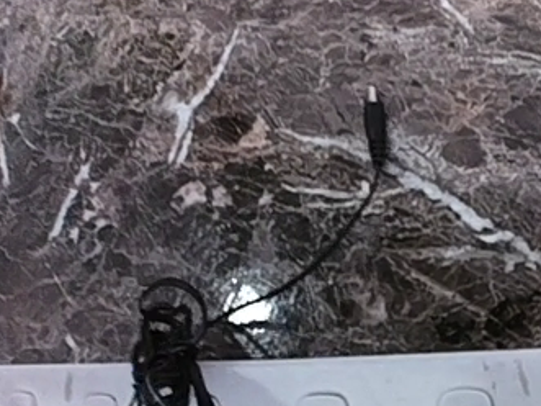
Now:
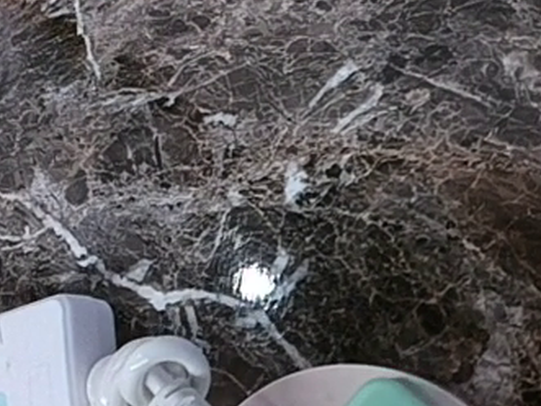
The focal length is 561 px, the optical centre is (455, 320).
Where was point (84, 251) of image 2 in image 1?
[487, 223]
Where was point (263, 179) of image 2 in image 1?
out of view
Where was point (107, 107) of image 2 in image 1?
[495, 66]
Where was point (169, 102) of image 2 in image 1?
out of view
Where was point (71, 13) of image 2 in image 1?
out of view
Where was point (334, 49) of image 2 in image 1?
out of view
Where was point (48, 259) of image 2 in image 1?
[415, 227]
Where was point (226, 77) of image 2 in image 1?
out of view
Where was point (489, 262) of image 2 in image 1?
out of view
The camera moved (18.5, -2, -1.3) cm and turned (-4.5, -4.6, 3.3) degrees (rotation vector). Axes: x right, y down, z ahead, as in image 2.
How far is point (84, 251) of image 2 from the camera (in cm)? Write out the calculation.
Match in image 1: (487, 223)
Lens distortion: too large to triangulate
Estimated depth ~ 20.5 cm
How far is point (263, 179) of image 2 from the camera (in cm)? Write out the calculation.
Match in image 1: out of view, so can't triangulate
Estimated depth ~ 19.2 cm
